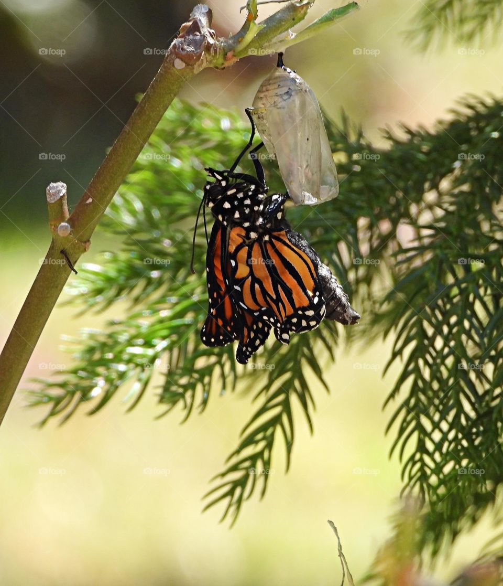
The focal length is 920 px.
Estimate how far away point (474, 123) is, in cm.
18.8
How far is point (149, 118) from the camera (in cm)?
12.8
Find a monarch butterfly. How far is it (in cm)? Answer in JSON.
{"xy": [260, 266], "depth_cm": 18.3}
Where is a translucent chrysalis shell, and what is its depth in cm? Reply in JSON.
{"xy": [295, 135], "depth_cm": 16.0}
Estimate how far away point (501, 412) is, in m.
0.163
